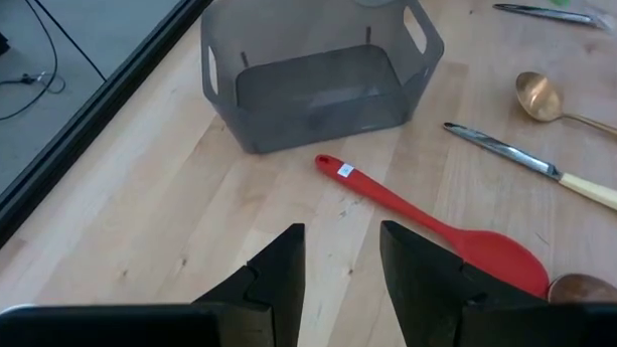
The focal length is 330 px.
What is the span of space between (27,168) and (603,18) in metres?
0.630

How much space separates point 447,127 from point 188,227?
0.257m

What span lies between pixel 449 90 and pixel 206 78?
0.787ft

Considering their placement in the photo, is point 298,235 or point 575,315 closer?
point 575,315

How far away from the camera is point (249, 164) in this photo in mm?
314

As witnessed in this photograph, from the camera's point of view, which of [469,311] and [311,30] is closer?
[469,311]

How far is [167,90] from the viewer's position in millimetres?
374

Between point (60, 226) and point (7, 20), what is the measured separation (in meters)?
2.502

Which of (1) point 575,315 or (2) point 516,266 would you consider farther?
(2) point 516,266

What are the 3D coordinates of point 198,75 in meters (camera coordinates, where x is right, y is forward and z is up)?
(-0.128, 0.381, 0.114)

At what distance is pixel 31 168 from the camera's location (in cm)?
31.0

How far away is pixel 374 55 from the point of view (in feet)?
1.209

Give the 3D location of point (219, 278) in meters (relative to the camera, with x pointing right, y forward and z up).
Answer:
(-0.071, 0.262, -0.084)

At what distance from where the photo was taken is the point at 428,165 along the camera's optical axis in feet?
0.969

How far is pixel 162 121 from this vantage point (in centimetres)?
35.1

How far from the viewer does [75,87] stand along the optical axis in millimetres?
1636

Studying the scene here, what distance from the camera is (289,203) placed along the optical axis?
0.948ft

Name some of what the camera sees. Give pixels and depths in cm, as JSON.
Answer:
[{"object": "red spoon", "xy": [428, 218], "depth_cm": 25.9}]
